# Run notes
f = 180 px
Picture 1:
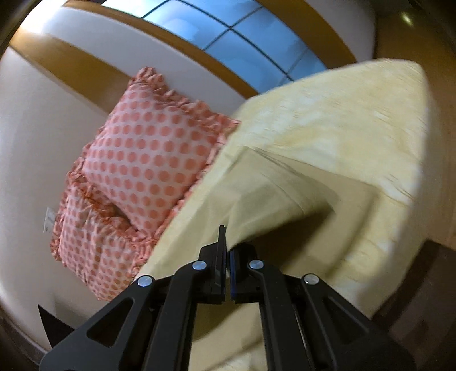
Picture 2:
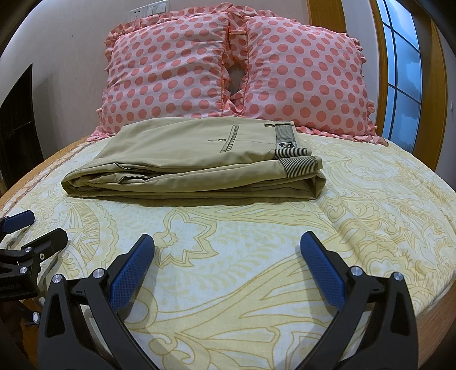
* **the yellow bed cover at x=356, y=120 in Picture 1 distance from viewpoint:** 12.1 cm.
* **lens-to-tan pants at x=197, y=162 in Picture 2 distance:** 15.5 cm.
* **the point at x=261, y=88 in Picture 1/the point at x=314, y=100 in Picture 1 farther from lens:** The point at x=261, y=88 in Picture 1.
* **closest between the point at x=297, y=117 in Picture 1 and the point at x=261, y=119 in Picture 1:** The point at x=297, y=117 in Picture 1.
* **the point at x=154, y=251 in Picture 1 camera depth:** 43.9 cm.
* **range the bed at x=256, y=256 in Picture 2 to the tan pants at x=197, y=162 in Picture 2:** 9.4 cm.
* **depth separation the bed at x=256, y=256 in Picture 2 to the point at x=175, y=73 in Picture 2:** 29.4 cm.
